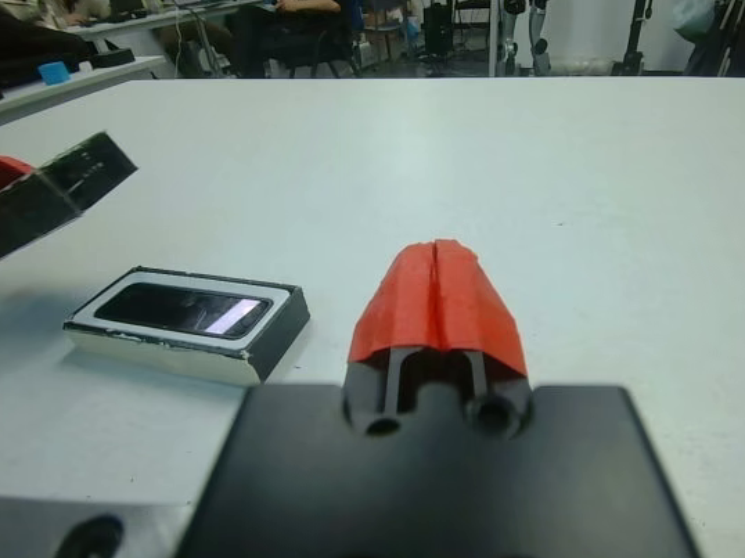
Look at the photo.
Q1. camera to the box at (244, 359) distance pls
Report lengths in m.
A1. ~0.171 meters

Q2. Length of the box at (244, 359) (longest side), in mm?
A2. ~107 millimeters

